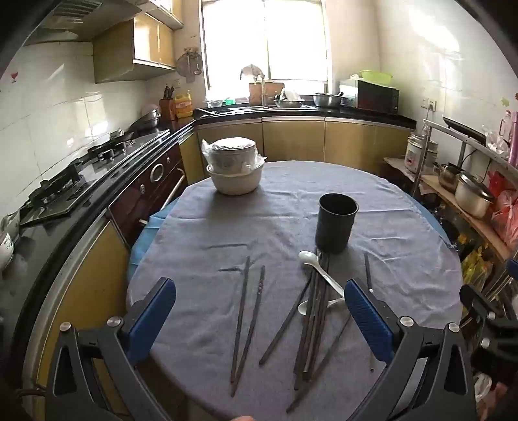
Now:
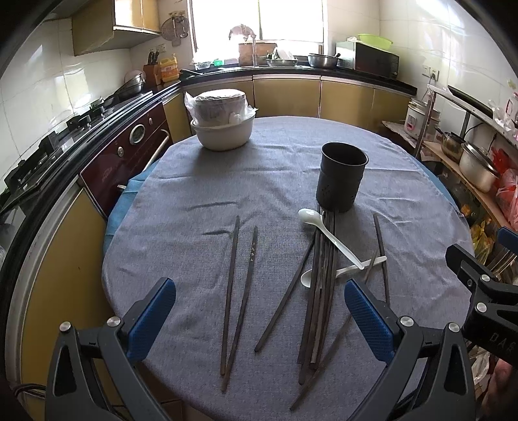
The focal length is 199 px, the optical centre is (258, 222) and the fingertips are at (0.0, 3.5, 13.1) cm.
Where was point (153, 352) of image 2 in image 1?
[172, 363]
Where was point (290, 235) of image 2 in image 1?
[291, 273]
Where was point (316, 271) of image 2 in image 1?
[311, 302]
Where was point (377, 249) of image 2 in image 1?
[366, 284]
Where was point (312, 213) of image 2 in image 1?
[310, 255]
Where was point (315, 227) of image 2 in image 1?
[312, 267]
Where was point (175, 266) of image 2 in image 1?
[194, 296]
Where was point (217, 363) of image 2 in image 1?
[227, 372]
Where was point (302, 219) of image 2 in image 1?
[301, 260]
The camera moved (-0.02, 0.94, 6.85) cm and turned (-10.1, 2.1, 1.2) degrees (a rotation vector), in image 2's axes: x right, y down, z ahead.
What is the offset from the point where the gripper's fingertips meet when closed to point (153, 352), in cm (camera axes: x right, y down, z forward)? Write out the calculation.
In image 1: (172, 363)
Lens distortion: too large to triangulate
Depth by eye ≈ 19.0 cm
Right of the camera ≈ -13.6 cm
Down from the camera ≈ 16.9 cm
From the fingertips = (right, down, depth) − fingertips = (-13.6, 16.9, 19.0) − (0.0, 3.5, 13.1) = (-13.6, 13.4, 5.9) cm
Is that point where the fingertips would close? no
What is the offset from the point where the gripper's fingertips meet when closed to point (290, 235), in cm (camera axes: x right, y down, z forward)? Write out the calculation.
In image 1: (291, 273)
Lens distortion: small
Without the rotation = (291, 273) rotated by (10.1, -2.1, -1.2) degrees = (283, 236)
Shift in x = 283 − 290 = -7 px, too small to triangulate
Depth by eye ≈ 31.0 cm
Right of the camera = (x − centre x) × depth / focal length = (290 − 258) × 31.0 / 199 = 5.0 cm
Down from the camera = (y − centre y) × depth / focal length = (235 − 222) × 31.0 / 199 = 2.0 cm
From the fingertips = (right, down, depth) − fingertips = (5.0, 2.0, 31.0) − (0.0, 3.5, 13.1) = (5.0, -1.5, 17.9) cm
Is that point where the fingertips would close? no
